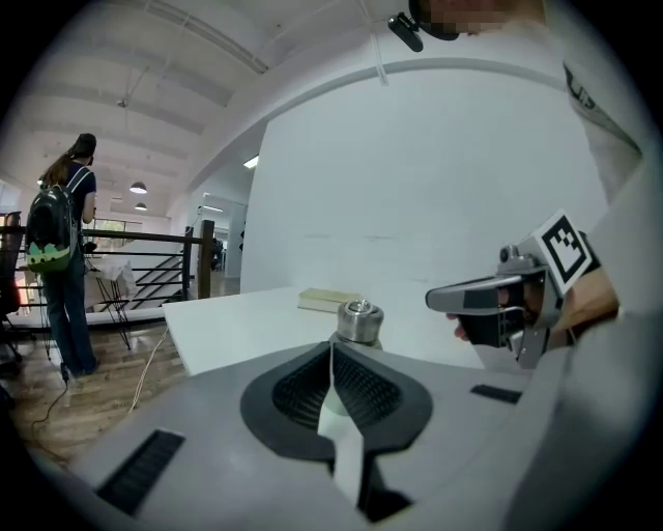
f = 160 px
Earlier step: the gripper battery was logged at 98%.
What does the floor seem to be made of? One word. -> Wood
For this image, determine the depth of the spot at (357, 319). I need it in inches. Number only. -> 6.0
As seen in the photo, which lies farther from the camera: the spot at pixel (204, 212) or the spot at pixel (250, 269)? -> spot at pixel (204, 212)
depth check: the spot at pixel (309, 332) vs the spot at pixel (397, 185), which is farther -> spot at pixel (397, 185)
Looking at this photo, what's the depth of the spot at pixel (365, 278)? I need it in inches. Number only. -> 26.3
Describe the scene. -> A gripper's dark, textured fingers point toward a white table holding a shiny metal container and a flat, pale yellowish object. On the right, a hand holds a device with a black-and-white square marker on it. On the left, a person with a backpack stands near a dark railing in a bright room with a white ceiling.
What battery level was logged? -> The gripper battery was logged at 98%.
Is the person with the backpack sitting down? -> No, they're standing.
